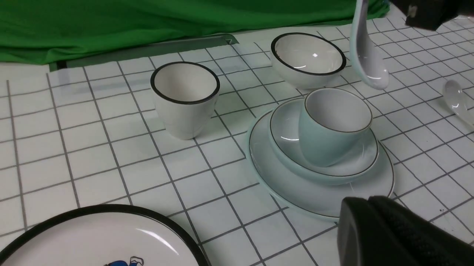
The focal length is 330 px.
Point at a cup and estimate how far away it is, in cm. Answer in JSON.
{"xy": [329, 129], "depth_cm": 35.3}
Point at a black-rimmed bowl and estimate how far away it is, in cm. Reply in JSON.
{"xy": [308, 59], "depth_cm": 54.1}
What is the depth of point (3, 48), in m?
0.471
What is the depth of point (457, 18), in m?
0.834
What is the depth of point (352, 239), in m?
0.100
